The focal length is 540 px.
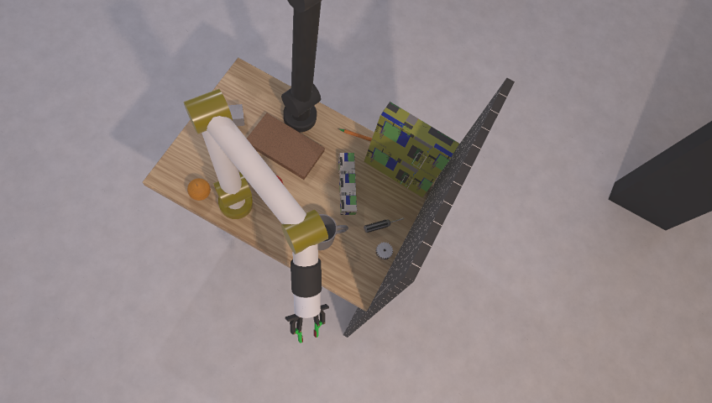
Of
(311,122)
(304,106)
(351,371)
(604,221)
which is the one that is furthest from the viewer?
(604,221)

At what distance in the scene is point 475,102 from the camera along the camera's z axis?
8.196ft

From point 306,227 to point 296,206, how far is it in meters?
0.051

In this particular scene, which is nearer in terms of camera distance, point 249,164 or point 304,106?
point 249,164

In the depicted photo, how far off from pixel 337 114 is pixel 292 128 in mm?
159

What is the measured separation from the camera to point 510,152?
7.989 feet

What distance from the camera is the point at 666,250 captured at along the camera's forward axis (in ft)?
7.779

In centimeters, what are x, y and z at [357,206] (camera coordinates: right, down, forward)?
(0.4, 1.6, 160.8)

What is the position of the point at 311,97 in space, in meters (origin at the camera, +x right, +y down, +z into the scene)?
(-0.128, -0.296, 1.542)

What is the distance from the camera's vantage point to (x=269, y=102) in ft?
5.533

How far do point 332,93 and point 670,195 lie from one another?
1466 mm

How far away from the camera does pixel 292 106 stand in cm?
153.9

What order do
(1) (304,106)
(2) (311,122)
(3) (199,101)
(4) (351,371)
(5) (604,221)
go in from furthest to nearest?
(5) (604,221) → (4) (351,371) → (2) (311,122) → (1) (304,106) → (3) (199,101)

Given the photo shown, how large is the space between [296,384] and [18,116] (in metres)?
1.553

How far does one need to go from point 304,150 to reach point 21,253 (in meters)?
1.216

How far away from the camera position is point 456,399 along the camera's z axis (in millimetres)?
2047

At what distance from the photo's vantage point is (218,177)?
1.357 m

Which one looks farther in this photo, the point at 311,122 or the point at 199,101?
the point at 311,122

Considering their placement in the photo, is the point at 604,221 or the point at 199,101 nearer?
the point at 199,101

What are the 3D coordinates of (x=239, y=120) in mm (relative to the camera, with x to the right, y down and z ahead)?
(-347, -242, 1613)

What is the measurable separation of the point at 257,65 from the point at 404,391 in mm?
1513

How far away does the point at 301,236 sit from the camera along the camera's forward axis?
1.145 meters

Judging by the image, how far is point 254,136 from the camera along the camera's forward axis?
1615 millimetres
